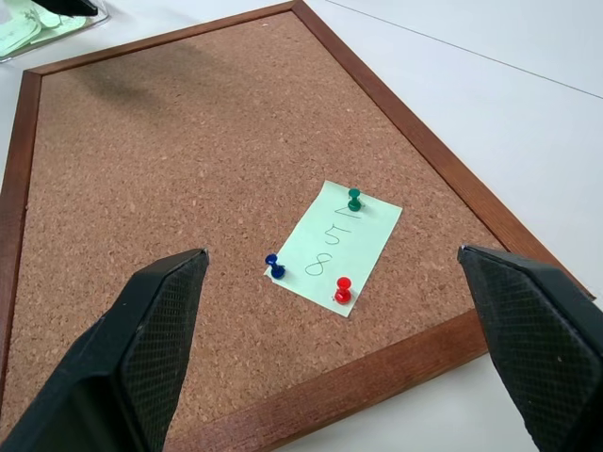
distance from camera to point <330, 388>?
0.161 metres
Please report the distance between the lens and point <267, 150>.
0.259 metres
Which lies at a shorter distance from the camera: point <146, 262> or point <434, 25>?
point <146, 262>
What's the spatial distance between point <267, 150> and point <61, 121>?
0.183 metres
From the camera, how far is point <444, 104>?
0.287 metres
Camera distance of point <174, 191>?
0.243 metres
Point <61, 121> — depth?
0.304 metres
